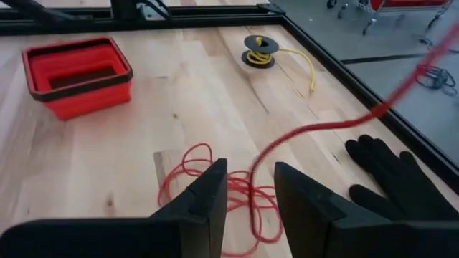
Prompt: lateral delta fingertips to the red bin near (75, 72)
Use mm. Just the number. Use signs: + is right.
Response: -251

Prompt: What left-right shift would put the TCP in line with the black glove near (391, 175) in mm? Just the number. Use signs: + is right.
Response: +190

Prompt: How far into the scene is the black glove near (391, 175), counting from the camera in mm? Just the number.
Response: 287

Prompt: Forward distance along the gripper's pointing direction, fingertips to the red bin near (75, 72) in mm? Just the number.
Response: 269

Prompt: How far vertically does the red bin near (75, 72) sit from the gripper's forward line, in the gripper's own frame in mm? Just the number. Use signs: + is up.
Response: +15

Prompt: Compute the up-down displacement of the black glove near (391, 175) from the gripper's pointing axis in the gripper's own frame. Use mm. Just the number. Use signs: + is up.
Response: -98

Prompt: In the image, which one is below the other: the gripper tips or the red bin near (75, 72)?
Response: the gripper tips

